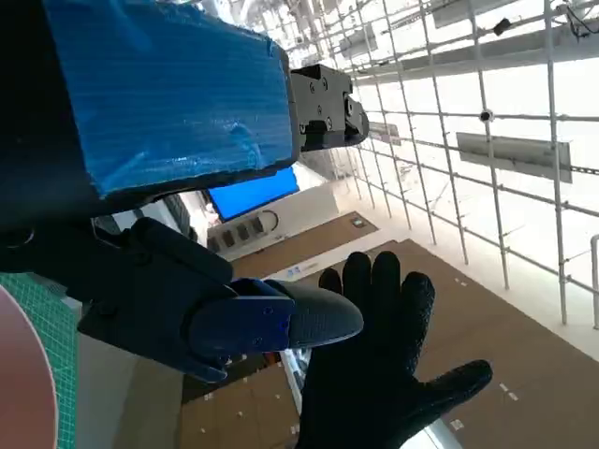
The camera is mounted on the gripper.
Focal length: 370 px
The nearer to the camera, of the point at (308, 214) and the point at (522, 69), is the point at (522, 69).
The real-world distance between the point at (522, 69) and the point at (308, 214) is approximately 3.05 m.
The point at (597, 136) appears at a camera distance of 2.45 m.
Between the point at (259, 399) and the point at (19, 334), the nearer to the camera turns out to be the point at (19, 334).
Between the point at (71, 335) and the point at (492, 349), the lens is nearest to the point at (71, 335).
